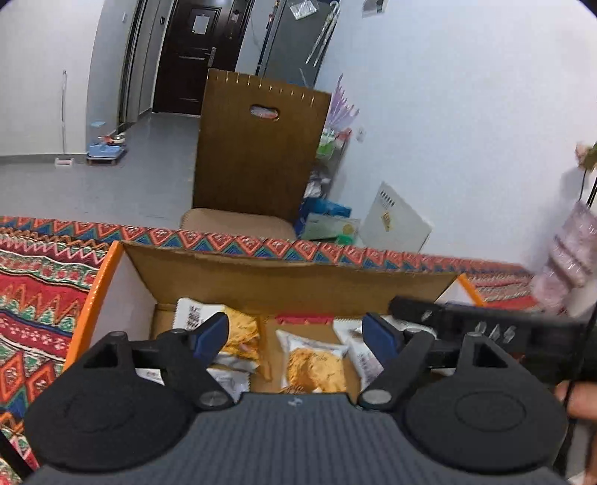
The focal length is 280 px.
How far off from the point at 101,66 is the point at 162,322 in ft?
8.633

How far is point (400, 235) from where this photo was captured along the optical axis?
44.98 inches

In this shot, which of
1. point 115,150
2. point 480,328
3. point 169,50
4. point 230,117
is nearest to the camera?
point 480,328

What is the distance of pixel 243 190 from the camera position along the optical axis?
87.3 cm

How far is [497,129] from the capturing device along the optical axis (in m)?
0.679

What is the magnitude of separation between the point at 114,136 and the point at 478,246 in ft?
9.379

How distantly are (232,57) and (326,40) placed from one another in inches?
79.48

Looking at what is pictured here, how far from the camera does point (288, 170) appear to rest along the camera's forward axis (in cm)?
87.2

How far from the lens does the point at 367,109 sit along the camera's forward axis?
1469 millimetres

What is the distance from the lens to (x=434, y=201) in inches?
38.63

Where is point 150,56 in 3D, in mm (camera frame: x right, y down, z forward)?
(-2000, -2639, 2741)

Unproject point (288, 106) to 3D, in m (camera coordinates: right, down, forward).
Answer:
(-0.026, -0.441, 0.782)

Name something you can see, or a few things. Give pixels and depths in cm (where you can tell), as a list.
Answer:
- open cardboard box [291,276]: 21.7 cm
- pinkish bottle [567,261]
- wooden chair [258,149]: 81.6 cm

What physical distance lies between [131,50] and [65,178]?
1.764 m

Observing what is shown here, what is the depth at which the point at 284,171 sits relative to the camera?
86.9 centimetres

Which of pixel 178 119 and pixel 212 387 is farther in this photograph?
pixel 178 119

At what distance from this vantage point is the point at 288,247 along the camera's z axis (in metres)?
0.341

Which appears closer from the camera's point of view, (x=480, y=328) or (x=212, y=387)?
(x=212, y=387)
